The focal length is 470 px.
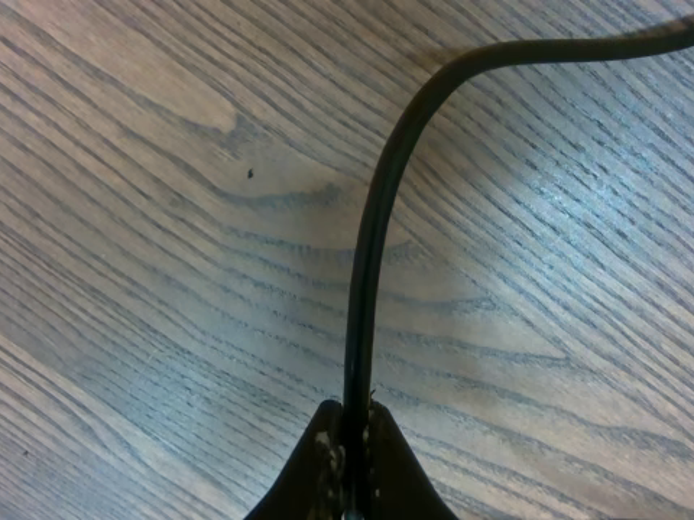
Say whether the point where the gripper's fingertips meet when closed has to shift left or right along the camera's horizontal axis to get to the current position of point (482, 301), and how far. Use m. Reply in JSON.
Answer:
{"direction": "right", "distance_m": 0.042}

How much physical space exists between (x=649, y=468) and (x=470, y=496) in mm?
62

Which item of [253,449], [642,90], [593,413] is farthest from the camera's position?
[253,449]

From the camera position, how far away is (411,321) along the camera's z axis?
6.15 inches

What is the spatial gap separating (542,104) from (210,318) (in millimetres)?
129

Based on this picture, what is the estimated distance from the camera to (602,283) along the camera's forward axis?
145 millimetres

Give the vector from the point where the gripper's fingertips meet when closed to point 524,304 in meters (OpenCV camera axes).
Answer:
(0.055, -0.020, 0.054)

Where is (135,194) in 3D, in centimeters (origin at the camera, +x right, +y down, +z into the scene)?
(-7.2, -2.2, 16.1)

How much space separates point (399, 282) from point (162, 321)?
0.086m

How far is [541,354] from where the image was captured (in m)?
0.152

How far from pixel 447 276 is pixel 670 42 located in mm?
91

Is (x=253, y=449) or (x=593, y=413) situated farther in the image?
(x=253, y=449)

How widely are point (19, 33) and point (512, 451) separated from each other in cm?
21.6

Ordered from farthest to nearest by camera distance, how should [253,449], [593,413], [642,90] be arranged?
1. [253,449]
2. [593,413]
3. [642,90]

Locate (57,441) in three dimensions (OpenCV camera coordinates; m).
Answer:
(-0.115, 0.072, 0.189)

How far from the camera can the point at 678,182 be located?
0.444ft

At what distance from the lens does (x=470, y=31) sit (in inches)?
5.32

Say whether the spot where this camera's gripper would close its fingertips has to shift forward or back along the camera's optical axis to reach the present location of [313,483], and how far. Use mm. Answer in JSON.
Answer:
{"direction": "back", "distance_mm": 33}

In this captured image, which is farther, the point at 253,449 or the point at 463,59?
the point at 253,449

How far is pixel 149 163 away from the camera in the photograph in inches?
6.21

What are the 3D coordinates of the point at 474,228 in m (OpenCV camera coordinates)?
(0.040, -0.010, 0.147)

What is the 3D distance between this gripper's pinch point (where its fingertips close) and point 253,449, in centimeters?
9.7

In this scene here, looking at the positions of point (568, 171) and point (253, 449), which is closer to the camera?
point (568, 171)

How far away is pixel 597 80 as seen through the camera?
13.3 cm

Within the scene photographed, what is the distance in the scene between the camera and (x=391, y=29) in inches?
5.43

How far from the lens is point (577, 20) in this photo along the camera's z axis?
0.130 meters

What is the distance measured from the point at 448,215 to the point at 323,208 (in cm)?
4.0
